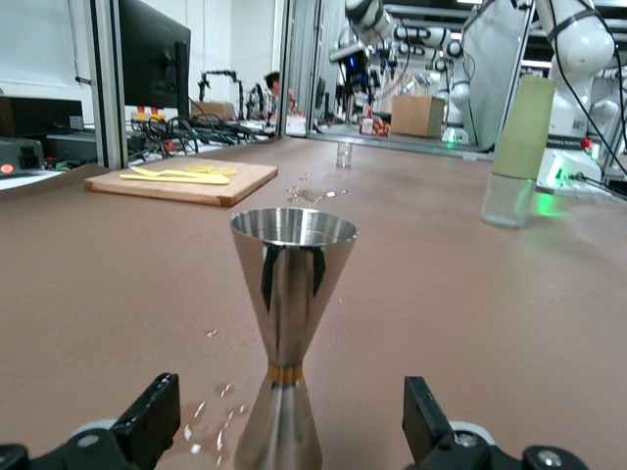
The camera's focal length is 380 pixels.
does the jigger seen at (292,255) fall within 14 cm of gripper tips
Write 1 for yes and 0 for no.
1
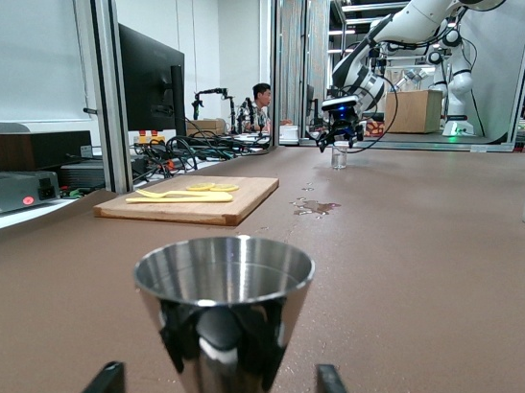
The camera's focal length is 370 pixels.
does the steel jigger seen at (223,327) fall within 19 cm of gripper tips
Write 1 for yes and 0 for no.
1
